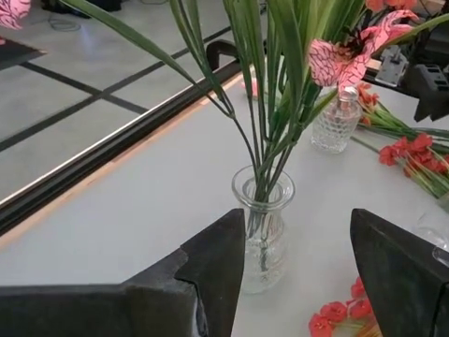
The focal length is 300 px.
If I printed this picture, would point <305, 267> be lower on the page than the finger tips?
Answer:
Yes.
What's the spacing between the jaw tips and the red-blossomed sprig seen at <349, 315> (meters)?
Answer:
Distance is 0.246 meters.
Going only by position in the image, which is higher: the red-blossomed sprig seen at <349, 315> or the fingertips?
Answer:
The fingertips are higher in the image.
